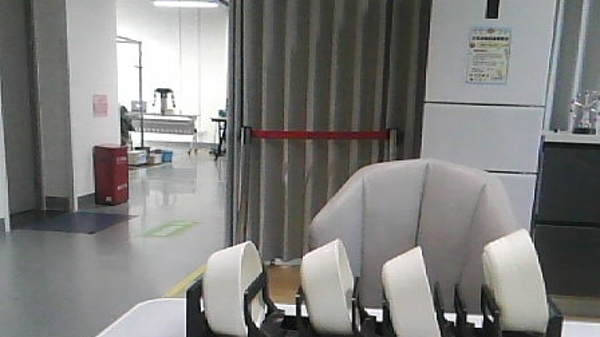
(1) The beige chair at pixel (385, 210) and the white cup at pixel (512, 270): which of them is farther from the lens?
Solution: the beige chair
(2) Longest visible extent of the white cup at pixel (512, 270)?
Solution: 0.105 meters
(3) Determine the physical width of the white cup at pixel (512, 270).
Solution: 0.056 meters
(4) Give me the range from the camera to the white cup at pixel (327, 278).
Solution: 0.715 meters
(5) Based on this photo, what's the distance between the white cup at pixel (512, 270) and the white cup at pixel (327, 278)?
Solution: 0.198 meters
